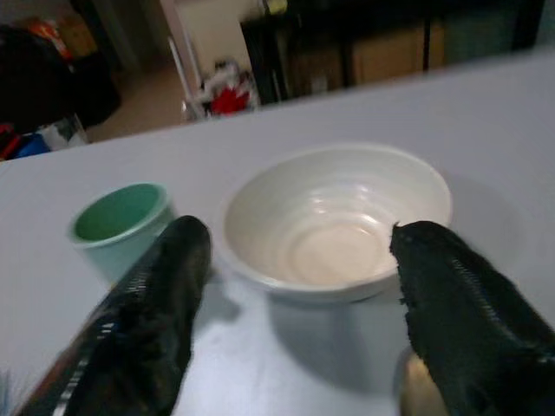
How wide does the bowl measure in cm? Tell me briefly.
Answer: It measures about 16.1 centimeters.
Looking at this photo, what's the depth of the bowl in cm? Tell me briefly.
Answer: The camera is 32.5 centimeters from the bowl.
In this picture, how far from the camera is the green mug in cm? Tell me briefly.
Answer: Somewhere near 32.1 centimeters.
